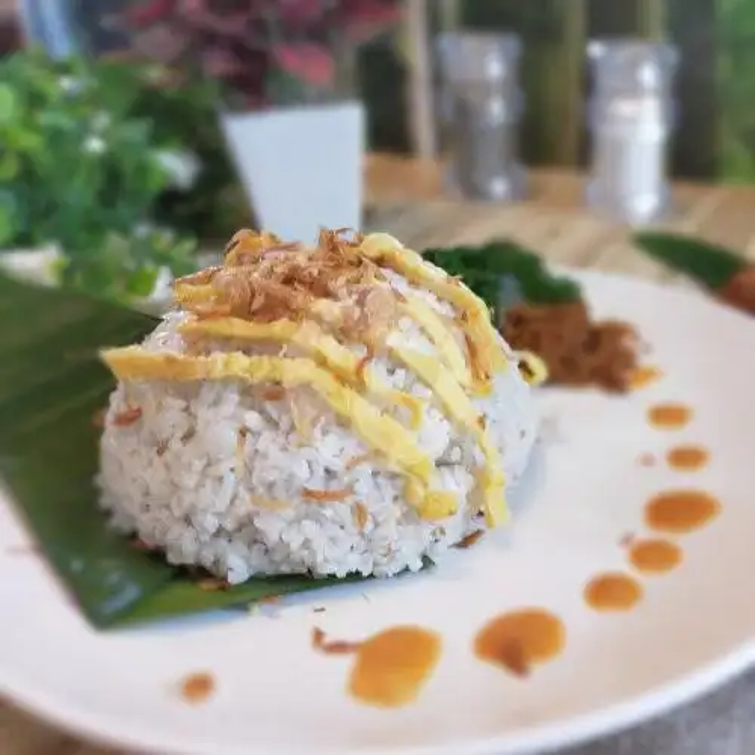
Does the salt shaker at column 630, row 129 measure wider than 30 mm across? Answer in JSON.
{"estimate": true}
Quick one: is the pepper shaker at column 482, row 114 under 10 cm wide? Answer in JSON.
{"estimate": true}
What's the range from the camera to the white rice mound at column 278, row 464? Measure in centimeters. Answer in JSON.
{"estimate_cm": 48.0}
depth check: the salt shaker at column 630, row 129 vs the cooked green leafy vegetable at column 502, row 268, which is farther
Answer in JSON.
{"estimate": "salt shaker"}
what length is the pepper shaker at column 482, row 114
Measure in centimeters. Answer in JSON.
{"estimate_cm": 8.7}
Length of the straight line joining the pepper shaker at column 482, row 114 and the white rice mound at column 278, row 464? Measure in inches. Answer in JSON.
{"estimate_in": 16.9}
